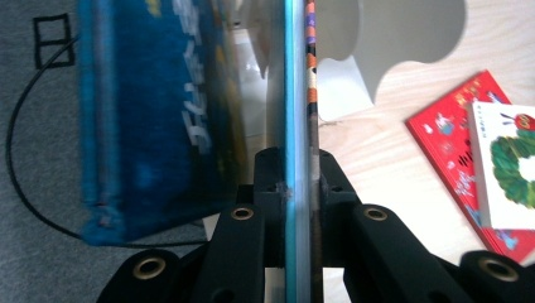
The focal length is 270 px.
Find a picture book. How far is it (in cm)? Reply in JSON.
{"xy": [502, 123], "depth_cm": 39.9}
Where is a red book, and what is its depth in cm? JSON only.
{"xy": [437, 125], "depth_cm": 39.3}
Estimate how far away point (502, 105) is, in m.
0.406
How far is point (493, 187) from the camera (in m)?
0.372
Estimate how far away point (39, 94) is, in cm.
94.6
